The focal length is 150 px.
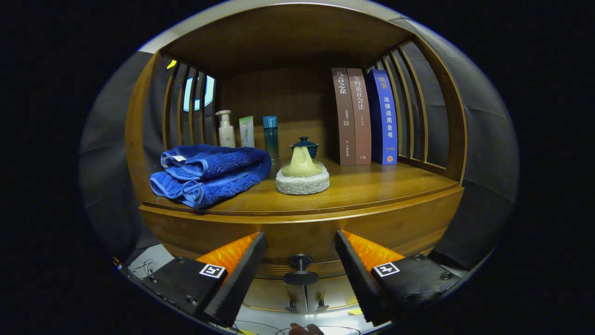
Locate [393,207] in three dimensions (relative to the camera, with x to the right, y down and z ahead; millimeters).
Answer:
(99, 41, 139)

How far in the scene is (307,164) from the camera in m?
0.20

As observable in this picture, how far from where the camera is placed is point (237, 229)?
13.6cm

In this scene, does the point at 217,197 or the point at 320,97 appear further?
the point at 320,97

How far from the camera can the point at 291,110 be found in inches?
17.46

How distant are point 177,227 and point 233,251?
0.389ft

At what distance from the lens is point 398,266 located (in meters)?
0.06

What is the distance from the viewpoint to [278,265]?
5.77 inches

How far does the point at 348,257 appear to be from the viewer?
93 mm

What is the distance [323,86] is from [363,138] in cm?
26.8

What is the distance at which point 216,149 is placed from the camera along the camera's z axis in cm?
25.9

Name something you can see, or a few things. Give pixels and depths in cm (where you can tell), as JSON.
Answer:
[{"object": "dark drawer knob", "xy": [300, 270]}, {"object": "countertop", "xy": [371, 186], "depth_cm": 19.3}]

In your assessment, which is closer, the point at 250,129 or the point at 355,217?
the point at 355,217

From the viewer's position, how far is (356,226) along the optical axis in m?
0.14

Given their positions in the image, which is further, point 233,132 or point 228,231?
point 233,132

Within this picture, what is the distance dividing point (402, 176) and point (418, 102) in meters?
0.19

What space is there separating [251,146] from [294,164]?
239mm

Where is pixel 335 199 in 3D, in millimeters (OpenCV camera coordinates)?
(39, 33, 165)
